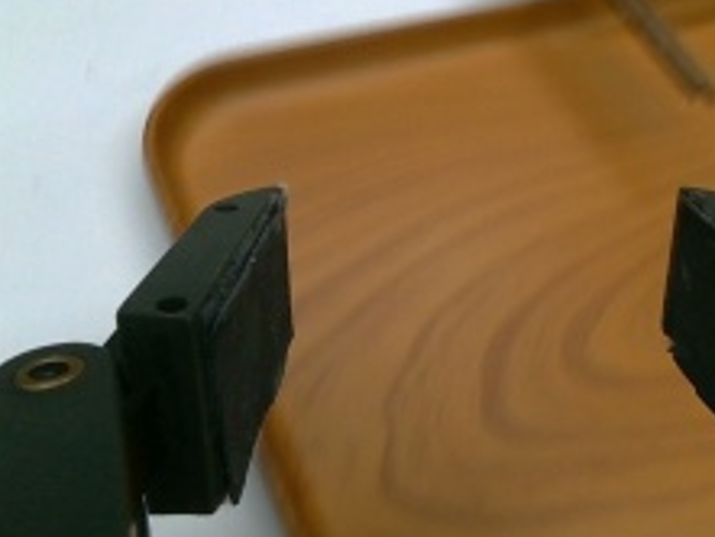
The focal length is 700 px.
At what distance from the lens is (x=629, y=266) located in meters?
0.187

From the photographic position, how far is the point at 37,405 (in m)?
0.069

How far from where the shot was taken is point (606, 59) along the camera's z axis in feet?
0.771

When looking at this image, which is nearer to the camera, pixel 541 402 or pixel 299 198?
pixel 541 402

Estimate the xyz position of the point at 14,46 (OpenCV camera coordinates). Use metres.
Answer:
(-0.101, -0.066, 0.216)

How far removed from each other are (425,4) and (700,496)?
0.184m

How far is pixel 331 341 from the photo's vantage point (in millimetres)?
173

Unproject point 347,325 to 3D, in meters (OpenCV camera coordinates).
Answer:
(-0.002, 0.014, 0.175)

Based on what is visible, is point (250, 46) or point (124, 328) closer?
point (124, 328)

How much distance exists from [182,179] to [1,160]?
4.8cm

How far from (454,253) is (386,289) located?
0.073ft

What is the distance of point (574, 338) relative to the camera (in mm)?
174

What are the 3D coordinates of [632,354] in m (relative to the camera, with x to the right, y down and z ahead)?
(0.070, 0.022, 0.173)

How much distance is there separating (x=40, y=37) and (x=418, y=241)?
13.2cm

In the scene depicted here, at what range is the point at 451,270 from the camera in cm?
18.7

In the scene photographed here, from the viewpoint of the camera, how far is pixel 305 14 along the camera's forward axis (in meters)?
0.240

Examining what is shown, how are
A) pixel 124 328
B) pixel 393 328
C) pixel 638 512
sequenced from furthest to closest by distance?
pixel 393 328 > pixel 638 512 > pixel 124 328

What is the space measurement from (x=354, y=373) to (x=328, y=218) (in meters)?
0.045

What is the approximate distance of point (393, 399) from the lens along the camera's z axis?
6.55 inches

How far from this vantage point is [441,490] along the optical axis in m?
0.156

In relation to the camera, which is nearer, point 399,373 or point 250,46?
point 399,373

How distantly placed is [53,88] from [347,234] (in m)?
0.097

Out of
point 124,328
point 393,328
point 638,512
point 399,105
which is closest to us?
point 124,328
